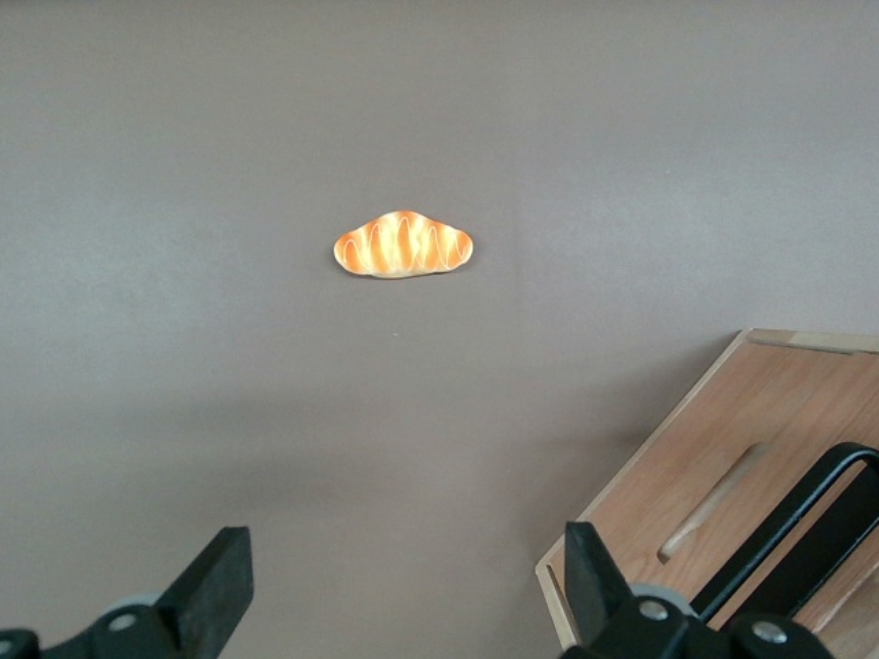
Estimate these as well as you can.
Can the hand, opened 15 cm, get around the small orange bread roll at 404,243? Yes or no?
Yes.

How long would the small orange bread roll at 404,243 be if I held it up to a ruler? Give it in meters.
0.130 m.

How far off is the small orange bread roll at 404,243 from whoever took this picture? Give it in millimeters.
505 mm.

